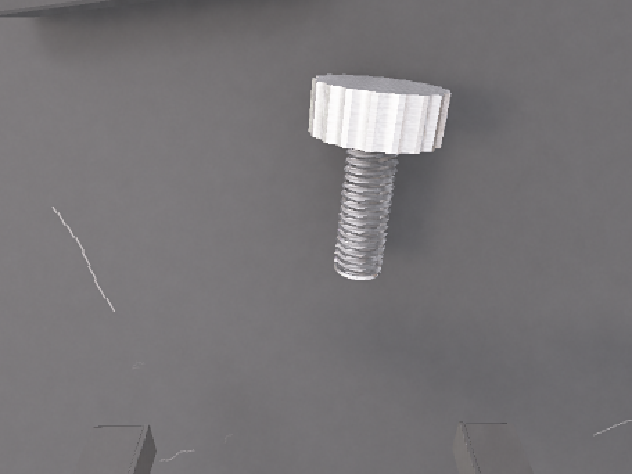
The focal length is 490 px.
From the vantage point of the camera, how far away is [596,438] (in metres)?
0.208

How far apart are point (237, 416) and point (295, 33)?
157 millimetres

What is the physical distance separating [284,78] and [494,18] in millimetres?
65

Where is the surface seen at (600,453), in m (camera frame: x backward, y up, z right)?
(-0.212, -0.096, 0.126)

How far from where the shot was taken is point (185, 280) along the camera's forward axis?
0.621 ft

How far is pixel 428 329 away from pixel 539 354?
0.046 metres

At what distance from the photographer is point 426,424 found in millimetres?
211

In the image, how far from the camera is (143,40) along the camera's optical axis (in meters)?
0.156

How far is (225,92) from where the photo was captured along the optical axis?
160 mm

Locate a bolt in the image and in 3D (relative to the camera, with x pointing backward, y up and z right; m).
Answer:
(372, 173), at (-0.141, 0.018, 0.016)

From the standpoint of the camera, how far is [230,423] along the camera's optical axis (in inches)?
8.56

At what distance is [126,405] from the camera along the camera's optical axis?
0.217 m

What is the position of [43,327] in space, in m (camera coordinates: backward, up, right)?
(-0.202, -0.038, -0.112)

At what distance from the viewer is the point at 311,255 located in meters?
0.182
